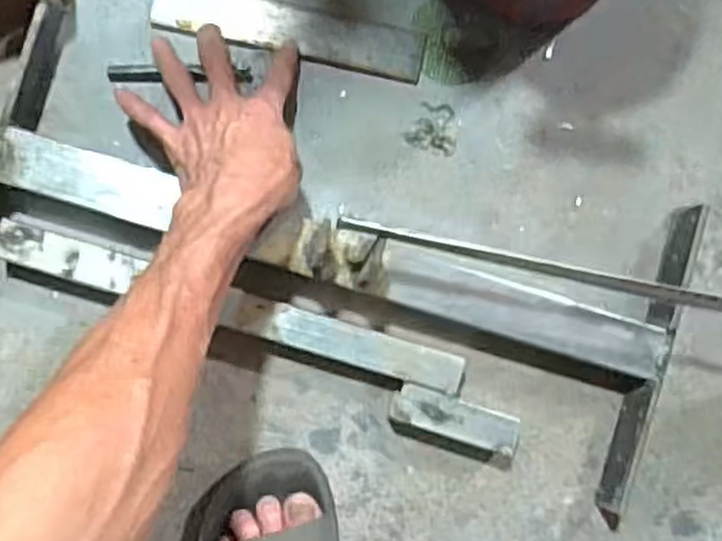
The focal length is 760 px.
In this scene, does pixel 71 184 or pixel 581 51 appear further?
pixel 581 51

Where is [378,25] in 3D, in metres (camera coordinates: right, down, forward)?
(0.013, -0.192, 0.605)

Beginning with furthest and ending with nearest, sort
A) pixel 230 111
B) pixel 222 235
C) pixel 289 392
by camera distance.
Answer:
pixel 289 392, pixel 230 111, pixel 222 235

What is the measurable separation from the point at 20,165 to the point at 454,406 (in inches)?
13.99

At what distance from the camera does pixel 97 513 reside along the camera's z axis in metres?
0.322

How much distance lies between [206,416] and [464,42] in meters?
0.356

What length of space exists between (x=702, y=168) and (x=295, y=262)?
0.345 meters

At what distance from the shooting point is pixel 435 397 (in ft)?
1.864

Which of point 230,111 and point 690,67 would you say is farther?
point 690,67

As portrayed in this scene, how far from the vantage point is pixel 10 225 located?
1.765 feet

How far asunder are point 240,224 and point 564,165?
29.7 cm

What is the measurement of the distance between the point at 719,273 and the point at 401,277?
27.2cm

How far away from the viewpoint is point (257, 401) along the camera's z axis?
0.583 metres

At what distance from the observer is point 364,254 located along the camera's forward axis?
548 millimetres

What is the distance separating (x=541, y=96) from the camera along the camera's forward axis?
0.615 m

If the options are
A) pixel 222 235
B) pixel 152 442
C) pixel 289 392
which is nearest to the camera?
pixel 152 442

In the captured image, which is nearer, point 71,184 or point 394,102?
point 71,184

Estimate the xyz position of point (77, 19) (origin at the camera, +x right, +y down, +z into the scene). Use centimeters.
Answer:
(-21.6, -19.1, 58.1)

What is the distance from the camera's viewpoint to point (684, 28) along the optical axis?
0.632m

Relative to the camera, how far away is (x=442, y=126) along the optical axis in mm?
598

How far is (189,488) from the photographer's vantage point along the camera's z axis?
572mm

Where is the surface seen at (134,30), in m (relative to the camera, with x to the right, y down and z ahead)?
(-0.173, -0.184, 0.585)

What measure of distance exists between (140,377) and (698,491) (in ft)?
1.539
